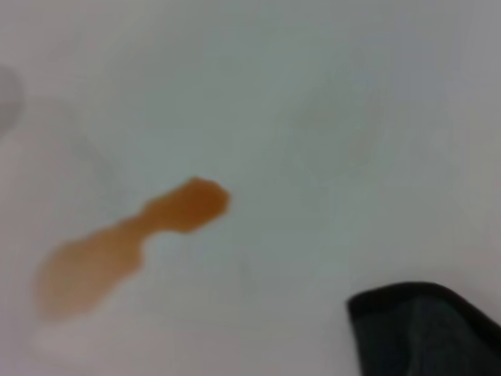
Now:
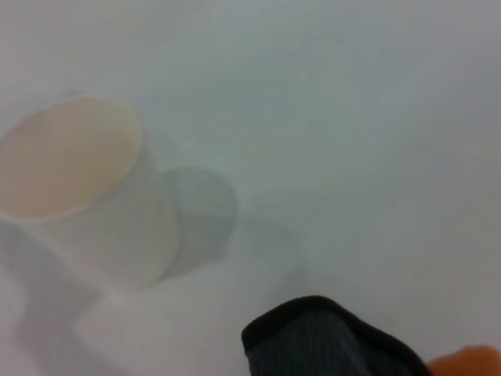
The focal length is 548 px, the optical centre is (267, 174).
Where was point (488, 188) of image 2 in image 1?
[247, 59]
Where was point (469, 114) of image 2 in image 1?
[240, 0]
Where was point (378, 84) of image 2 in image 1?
out of view
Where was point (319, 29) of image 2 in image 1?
out of view
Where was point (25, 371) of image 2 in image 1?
out of view
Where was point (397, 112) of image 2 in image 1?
[183, 3]
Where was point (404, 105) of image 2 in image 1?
out of view
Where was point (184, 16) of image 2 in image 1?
out of view
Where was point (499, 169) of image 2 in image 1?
[257, 43]
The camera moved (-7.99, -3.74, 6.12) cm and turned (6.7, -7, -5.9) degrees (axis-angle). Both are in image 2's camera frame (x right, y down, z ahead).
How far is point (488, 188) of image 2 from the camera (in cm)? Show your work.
Same point in image 1: (247, 59)
Lens distortion: small
With the camera's turn undone = (247, 59) rotated by (-6.7, 7, 5.9) degrees = (322, 126)
Disparity in x = 322 − 488 = -166 px
Pixels from centre = 322 − 267 = 55 px
Depth = (focal length × move right − pixels from centre × move ahead) / disparity = (548 × (-7.99) − 55 × 6.12) / (-166) = (-4378.52 − 336.6) / (-166) = -4715.12 / (-166) = 28.4 cm
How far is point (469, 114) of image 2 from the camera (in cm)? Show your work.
Same point in image 1: (240, 0)
Lens distortion: small
With the camera's turn undone = (240, 0) rotated by (-6.7, 7, 5.9) degrees = (321, 69)
Disparity in x = 321 − 469 = -148 px
Pixels from centre = 321 − 267 = 54 px
Depth = (focal length × move right − pixels from centre × move ahead) / disparity = (548 × (-7.99) − 54 × 6.12) / (-148) = (-4378.52 − 330.48) / (-148) = -4709 / (-148) = 31.8 cm
